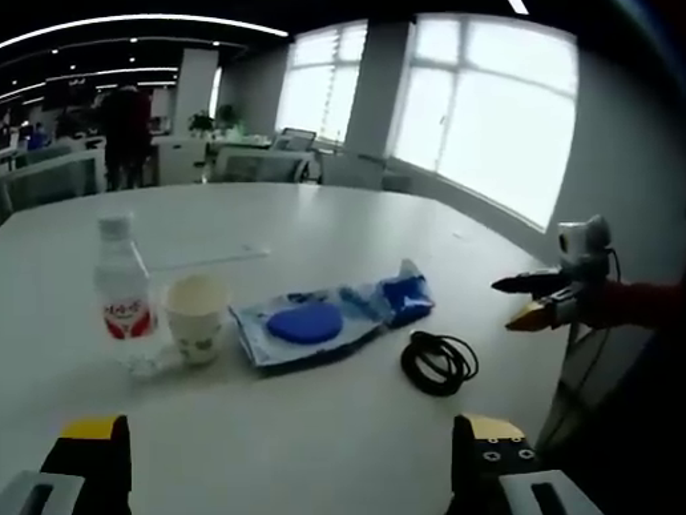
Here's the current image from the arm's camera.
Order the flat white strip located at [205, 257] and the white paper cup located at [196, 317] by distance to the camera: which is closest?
the white paper cup
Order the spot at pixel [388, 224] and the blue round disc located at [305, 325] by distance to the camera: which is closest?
the blue round disc located at [305, 325]
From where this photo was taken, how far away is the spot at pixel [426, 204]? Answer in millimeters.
1369mm
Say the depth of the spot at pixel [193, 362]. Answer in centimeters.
27.0cm
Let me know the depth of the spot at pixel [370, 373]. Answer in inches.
13.2in
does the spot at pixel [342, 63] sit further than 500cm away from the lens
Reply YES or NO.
NO
